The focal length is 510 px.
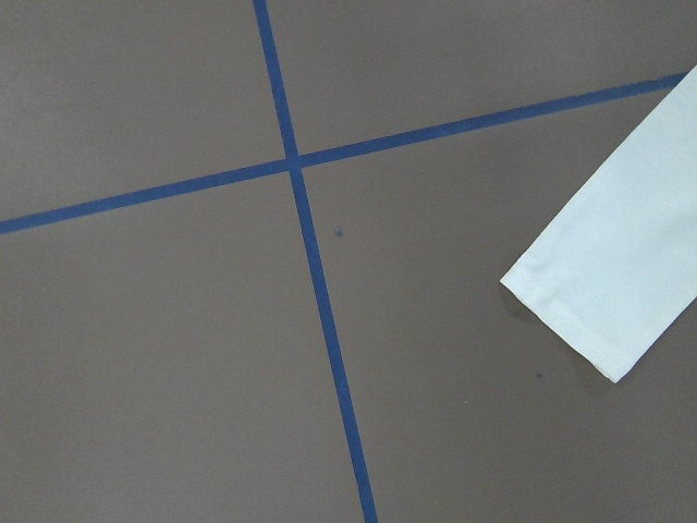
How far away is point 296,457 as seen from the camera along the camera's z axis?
391 mm

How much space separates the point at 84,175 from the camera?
1.315 ft

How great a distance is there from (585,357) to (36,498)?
0.439 meters

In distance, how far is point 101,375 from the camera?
15.46 inches

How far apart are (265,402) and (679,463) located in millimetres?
325

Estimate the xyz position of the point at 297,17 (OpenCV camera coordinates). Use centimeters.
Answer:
(-4.1, -19.9, 40.8)

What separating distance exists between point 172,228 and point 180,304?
6.0 cm

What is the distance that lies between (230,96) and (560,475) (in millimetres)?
394

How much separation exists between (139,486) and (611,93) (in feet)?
1.588

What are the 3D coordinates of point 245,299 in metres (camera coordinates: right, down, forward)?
(-0.081, 0.027, 0.397)

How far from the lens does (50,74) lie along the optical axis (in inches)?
15.93

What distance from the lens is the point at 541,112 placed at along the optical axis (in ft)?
1.332

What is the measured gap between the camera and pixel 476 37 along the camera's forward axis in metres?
0.408

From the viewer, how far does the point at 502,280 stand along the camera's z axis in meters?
0.398

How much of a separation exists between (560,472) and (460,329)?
0.134m

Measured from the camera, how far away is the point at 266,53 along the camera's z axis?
0.407 m

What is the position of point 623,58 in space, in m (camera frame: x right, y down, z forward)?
(0.222, -0.167, 0.408)

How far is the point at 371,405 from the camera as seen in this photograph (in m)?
0.393
